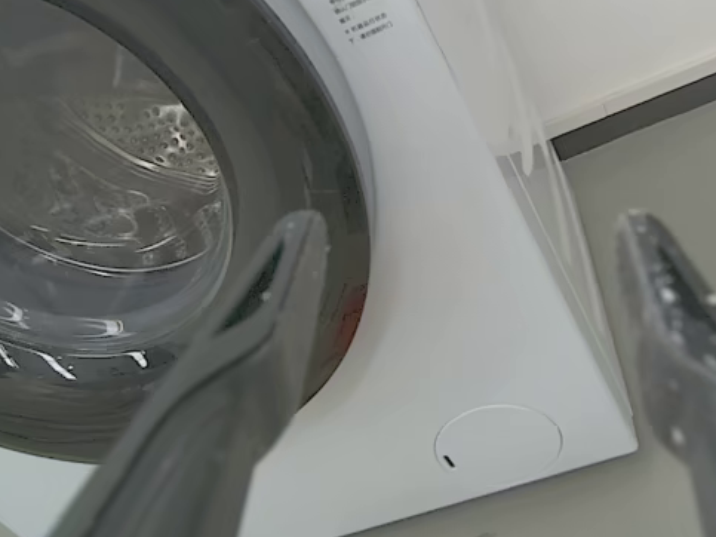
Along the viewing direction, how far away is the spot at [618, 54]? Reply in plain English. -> The spot at [618, 54] appears at a camera distance of 1057 mm.
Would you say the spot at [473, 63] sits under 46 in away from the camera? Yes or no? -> yes
